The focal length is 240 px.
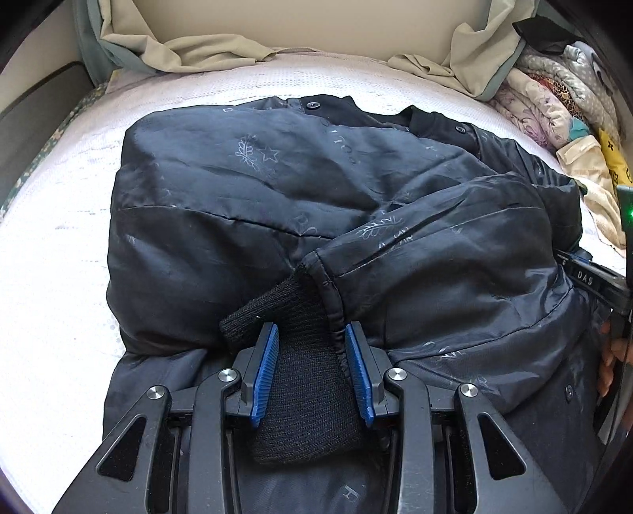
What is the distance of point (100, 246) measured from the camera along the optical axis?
0.516 ft

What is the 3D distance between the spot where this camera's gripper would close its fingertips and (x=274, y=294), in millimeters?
35

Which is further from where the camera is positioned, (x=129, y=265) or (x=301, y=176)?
(x=301, y=176)

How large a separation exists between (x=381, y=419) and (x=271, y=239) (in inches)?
3.54

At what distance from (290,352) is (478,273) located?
0.108m

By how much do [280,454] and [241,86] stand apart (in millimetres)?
481

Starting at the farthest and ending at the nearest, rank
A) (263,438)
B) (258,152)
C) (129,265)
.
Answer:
(258,152)
(129,265)
(263,438)

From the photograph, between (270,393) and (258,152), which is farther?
(258,152)

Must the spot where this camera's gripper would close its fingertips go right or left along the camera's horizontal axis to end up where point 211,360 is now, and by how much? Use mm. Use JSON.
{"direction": "left", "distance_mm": 49}

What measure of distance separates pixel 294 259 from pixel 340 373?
0.057 metres

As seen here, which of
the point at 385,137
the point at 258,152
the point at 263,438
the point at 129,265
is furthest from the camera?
the point at 385,137

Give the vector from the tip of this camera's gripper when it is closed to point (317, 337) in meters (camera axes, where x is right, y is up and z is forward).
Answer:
(0.004, 0.004, -0.022)

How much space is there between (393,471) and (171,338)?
0.357 feet

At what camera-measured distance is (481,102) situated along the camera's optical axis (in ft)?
1.479

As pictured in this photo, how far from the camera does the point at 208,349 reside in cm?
11.0

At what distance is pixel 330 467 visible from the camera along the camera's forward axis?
83 millimetres

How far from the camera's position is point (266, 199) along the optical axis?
124 millimetres

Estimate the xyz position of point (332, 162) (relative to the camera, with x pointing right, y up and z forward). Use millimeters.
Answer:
(15, 68, 144)

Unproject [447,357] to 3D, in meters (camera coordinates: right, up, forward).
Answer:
(0.068, -0.043, 0.100)

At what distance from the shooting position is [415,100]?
1.129 ft

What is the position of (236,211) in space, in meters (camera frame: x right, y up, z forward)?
(-0.035, 0.028, 0.113)

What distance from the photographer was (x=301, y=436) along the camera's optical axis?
0.263 feet

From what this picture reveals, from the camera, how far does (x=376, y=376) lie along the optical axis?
0.076 m

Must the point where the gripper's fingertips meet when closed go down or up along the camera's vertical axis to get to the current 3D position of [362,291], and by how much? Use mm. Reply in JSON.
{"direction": "up", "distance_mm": 25}

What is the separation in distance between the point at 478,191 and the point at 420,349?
0.107m

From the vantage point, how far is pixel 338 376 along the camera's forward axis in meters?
0.099

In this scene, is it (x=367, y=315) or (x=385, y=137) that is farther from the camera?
(x=385, y=137)
